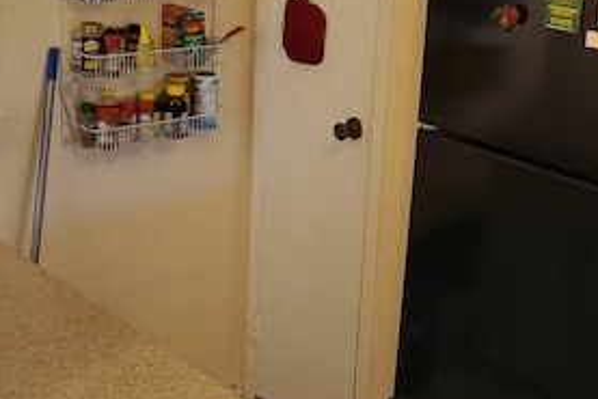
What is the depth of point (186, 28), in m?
2.885
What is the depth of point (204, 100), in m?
2.955
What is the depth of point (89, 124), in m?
2.742
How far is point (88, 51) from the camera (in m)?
2.697
